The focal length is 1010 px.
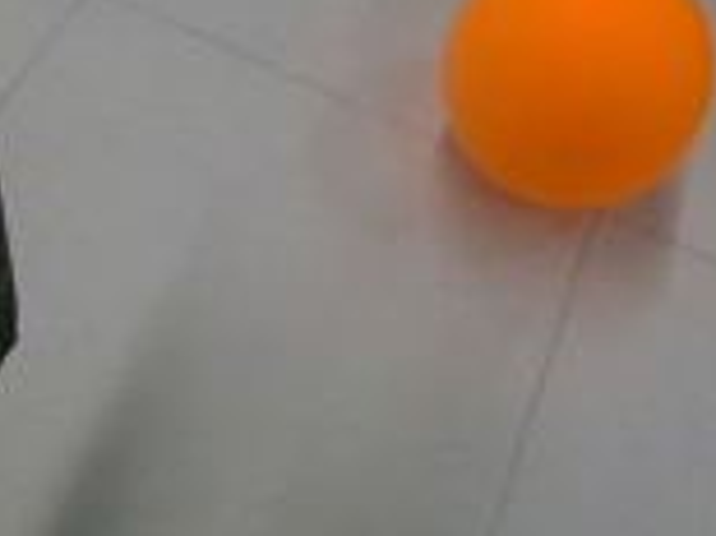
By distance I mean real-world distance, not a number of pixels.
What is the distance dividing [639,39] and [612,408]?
53 millimetres

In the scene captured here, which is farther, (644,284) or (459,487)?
(644,284)

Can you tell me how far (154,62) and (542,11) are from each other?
65mm

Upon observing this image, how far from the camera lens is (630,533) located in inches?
5.45

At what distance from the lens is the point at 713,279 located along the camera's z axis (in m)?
0.162

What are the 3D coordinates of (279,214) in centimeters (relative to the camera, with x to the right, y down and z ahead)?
(-1.2, -0.8, 15.3)

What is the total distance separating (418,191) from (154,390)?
0.052 metres

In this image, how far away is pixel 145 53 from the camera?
16.4cm

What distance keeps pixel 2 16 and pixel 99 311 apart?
2.20 inches

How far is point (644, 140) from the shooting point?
138 millimetres

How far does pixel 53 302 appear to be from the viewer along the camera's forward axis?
14.0cm

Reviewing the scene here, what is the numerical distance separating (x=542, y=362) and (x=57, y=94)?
0.085 metres

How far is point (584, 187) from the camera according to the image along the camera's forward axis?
14.3 cm

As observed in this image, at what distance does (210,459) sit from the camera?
0.133m

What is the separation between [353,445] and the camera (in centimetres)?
13.8

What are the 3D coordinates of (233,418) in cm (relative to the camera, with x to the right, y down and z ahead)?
(-1.7, 2.0, 13.7)

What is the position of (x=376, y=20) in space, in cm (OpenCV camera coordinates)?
(0.3, -4.4, 17.6)

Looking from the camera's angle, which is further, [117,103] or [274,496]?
[117,103]

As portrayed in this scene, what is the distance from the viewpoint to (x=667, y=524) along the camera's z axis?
140 mm

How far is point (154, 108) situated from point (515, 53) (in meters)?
0.058

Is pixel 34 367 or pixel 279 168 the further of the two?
pixel 279 168
